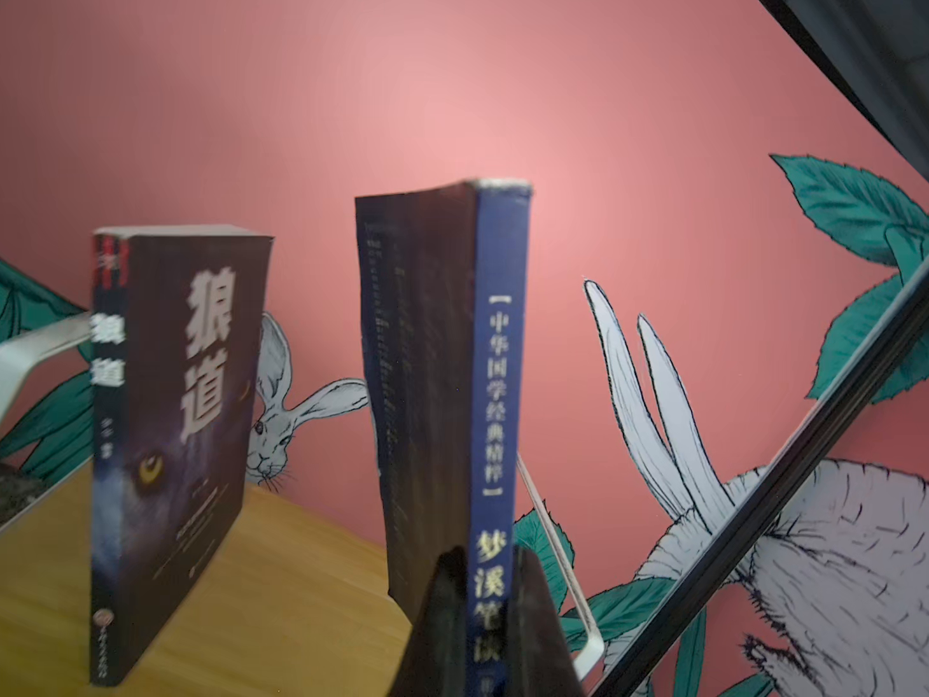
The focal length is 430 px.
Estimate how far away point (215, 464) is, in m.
0.288
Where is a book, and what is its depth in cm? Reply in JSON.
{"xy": [177, 303], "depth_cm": 21.4}
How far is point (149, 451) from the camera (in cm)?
21.0
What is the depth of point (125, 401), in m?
0.187
